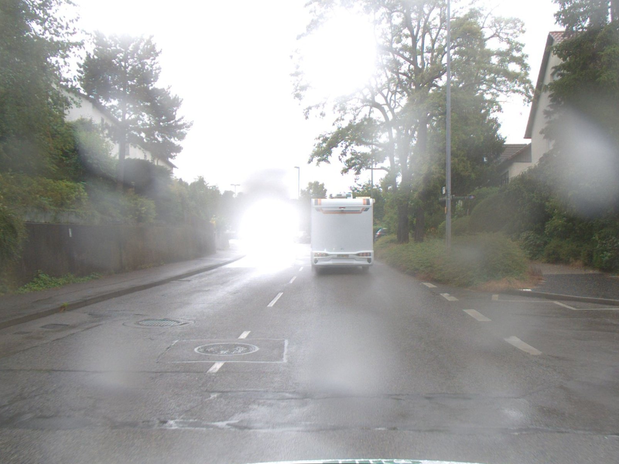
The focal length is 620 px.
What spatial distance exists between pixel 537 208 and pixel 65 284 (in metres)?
18.1

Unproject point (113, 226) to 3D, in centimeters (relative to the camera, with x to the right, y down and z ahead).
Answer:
(-663, -18, 2149)

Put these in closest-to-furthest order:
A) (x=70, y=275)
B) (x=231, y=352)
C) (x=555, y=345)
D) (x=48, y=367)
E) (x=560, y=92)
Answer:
(x=48, y=367)
(x=231, y=352)
(x=555, y=345)
(x=70, y=275)
(x=560, y=92)

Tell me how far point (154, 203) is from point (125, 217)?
4.52 feet

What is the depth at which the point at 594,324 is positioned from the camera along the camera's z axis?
1022 centimetres

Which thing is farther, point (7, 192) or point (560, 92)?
point (560, 92)

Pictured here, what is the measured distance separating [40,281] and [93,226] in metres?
4.60

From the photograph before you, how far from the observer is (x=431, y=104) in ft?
83.3

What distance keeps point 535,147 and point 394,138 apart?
32.0 ft

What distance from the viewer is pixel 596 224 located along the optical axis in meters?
19.5

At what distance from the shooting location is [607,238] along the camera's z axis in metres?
18.9

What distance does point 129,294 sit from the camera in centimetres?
1583

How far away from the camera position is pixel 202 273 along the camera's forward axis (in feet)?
80.2

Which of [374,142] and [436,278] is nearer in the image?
[436,278]

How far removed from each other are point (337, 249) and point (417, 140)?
12747mm

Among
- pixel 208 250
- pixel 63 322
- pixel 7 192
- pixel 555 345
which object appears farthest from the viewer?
pixel 208 250

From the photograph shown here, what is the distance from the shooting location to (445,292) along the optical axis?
50.5 ft

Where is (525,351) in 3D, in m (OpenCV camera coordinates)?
(2.84, 1.50, 8.11)

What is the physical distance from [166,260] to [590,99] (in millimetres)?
17816

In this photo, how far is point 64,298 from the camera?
43.8 feet

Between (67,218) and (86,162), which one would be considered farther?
(86,162)

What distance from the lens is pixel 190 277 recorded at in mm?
21984

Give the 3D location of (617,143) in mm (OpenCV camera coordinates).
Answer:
(9315, -2560, 18468)
